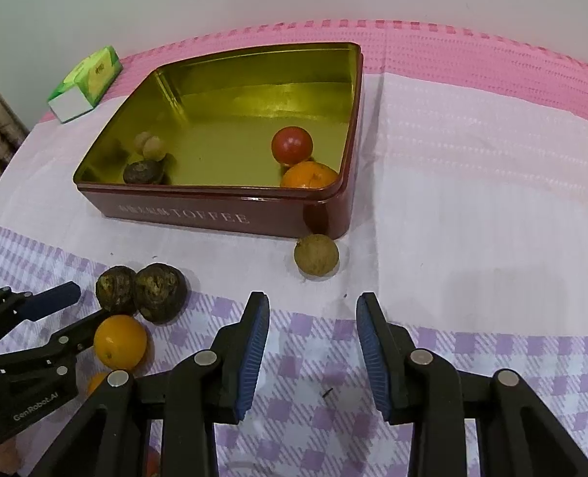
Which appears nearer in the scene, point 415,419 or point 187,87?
point 415,419

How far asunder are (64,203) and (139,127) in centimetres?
13.0

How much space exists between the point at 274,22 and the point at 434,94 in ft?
0.954

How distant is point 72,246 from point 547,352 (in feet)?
1.315

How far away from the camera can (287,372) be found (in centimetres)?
16.0

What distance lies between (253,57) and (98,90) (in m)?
0.328

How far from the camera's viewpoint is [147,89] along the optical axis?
27.9cm

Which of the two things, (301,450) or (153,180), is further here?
(153,180)

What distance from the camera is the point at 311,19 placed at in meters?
0.361

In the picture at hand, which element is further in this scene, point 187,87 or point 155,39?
point 155,39

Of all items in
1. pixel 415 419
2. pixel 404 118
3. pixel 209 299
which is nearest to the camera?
pixel 415 419

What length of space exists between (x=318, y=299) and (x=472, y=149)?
17.3cm

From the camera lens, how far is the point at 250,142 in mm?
254

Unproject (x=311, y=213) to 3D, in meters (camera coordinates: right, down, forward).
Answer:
(0.010, -0.014, 0.168)

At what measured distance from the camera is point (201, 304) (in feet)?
0.620

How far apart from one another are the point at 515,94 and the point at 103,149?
1.417 ft

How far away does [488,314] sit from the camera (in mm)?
150

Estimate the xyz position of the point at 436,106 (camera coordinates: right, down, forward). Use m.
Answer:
(0.132, -0.123, 0.237)

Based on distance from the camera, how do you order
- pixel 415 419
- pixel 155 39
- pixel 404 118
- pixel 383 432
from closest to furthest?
pixel 415 419
pixel 383 432
pixel 404 118
pixel 155 39

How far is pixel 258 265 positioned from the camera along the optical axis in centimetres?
19.6

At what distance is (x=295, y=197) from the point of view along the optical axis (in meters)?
0.158

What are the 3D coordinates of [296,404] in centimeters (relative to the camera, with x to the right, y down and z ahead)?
(0.0, 9.3, 15.0)

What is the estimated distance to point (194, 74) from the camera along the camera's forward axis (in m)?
0.288
